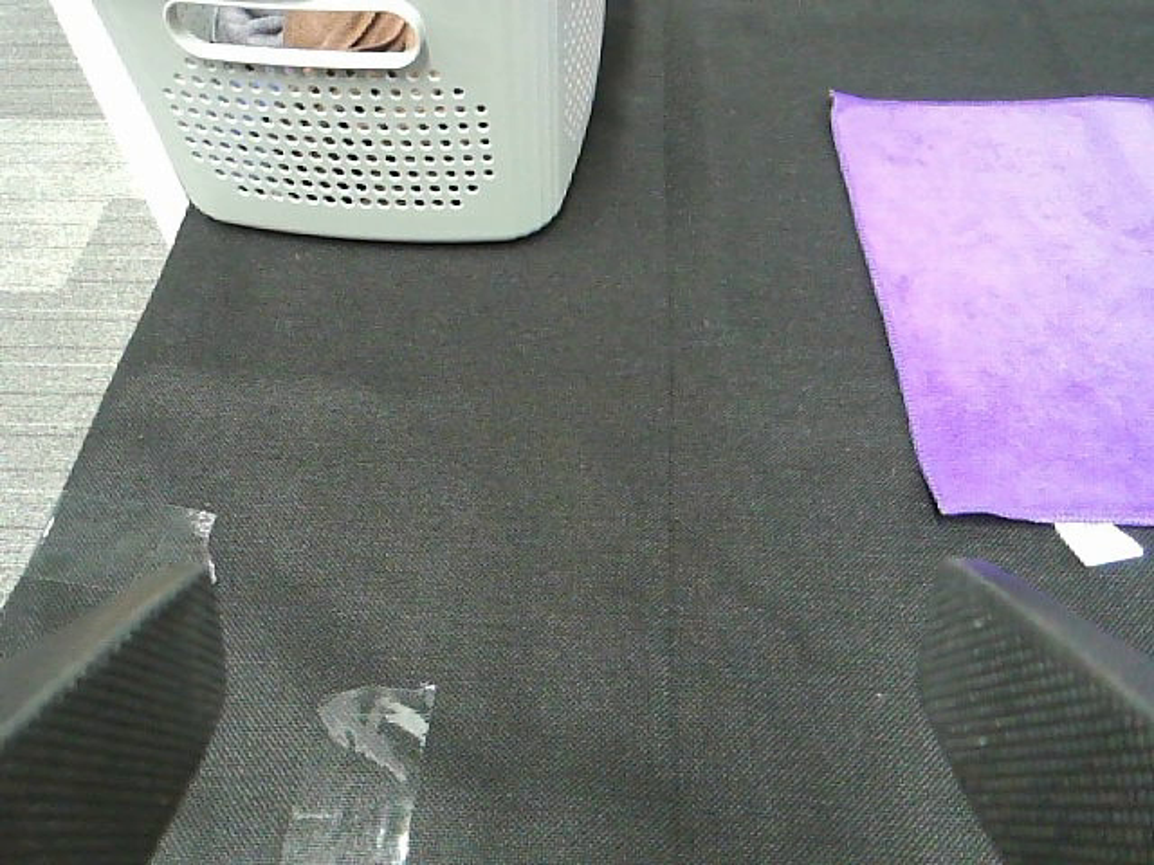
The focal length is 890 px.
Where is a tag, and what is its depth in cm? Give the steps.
Pixel: (1100, 539)
Edges: (1066, 545), (1138, 545)
Size in pixels = 1138 - 1066 = 72 px
True size: about 2.9 cm
Depth = focal length * true size / size in pixels = 890 * 2.9 / 72 = 35.8 cm
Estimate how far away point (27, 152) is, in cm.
161.9
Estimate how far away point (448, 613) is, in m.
0.355
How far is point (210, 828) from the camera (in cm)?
30.6
